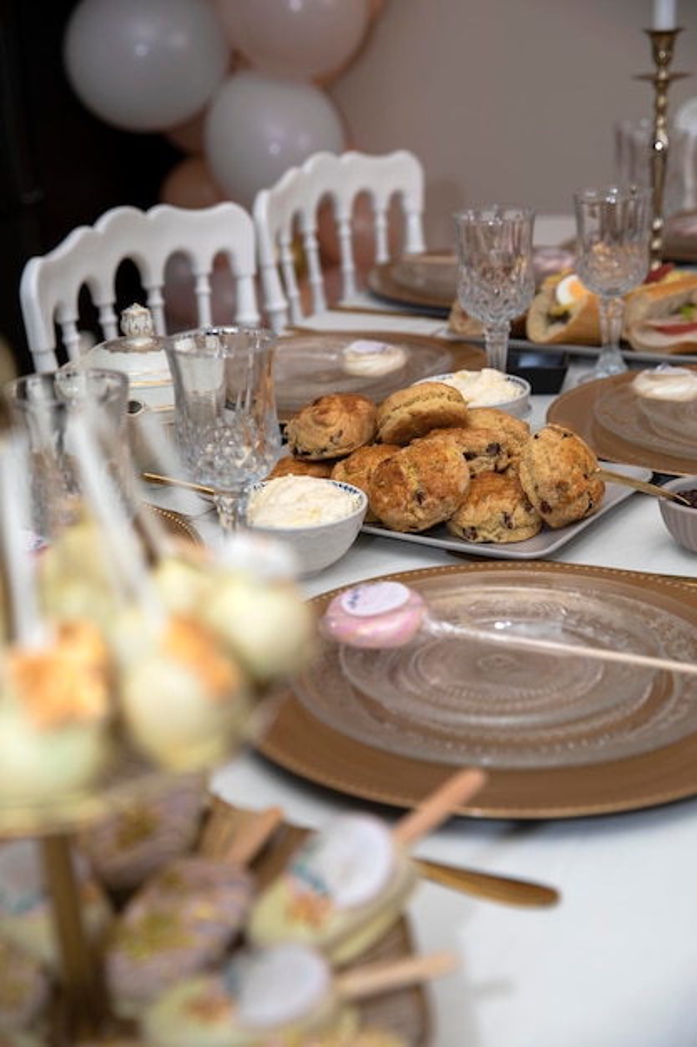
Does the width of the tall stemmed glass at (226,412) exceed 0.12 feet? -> yes
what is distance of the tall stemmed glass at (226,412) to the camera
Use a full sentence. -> Along the camera's viewing axis, the tall stemmed glass at (226,412) is 4.4 feet out.
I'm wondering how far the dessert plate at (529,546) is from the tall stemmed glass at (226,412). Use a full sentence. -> The estimated distance from the dessert plate at (529,546) to the tall stemmed glass at (226,412) is 0.8 feet.
